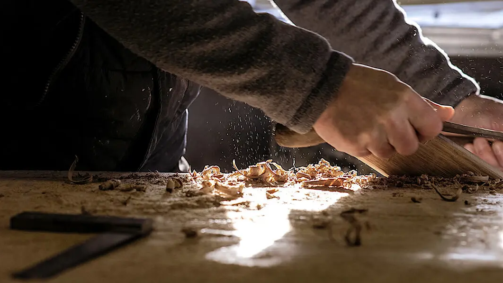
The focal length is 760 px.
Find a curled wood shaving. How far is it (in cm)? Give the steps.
Position in the image: (329, 182)
Edges: (302, 184), (351, 181)
Size in pixels = sqrt((351 - 302)^2 + (184 - 181)^2) = 49 px
Actual size ≈ 6.0 cm
Depth = focal length * actual size / size in pixels = 760 * 6.0 / 49 = 93.1 cm
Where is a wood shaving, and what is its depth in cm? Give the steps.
Position in the image: (353, 226)
Edges: (352, 207), (353, 246)
Size in pixels = sqrt((353 - 352)^2 + (246 - 207)^2) = 39 px
Actual size ≈ 3.3 cm
Depth = focal length * actual size / size in pixels = 760 * 3.3 / 39 = 64.3 cm
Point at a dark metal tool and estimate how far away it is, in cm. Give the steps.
Position in the image: (84, 249)
Edges: (10, 228), (151, 226)
Size in pixels = sqrt((151 - 10)^2 + (228 - 226)^2) = 141 px
Actual size ≈ 11.8 cm
Depth = focal length * actual size / size in pixels = 760 * 11.8 / 141 = 63.6 cm
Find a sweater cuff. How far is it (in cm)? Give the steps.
Position in the image: (321, 93)
Edges: (296, 132), (346, 55)
Size in pixels = sqrt((346 - 296)^2 + (132 - 55)^2) = 92 px
Actual size ≈ 9.5 cm
Depth = focal length * actual size / size in pixels = 760 * 9.5 / 92 = 78.5 cm
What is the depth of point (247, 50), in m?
0.79
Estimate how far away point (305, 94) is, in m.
0.79
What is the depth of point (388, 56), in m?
1.12
